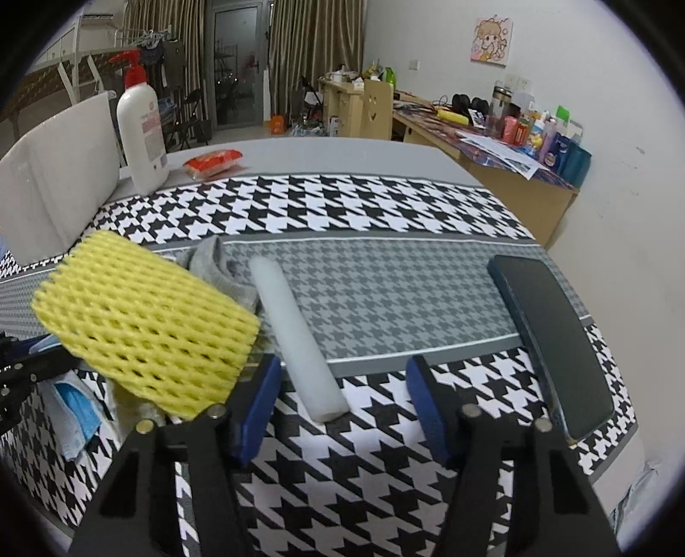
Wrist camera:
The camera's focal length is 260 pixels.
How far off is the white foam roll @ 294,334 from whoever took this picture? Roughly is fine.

13 cm.

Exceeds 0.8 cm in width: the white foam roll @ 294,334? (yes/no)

Yes.

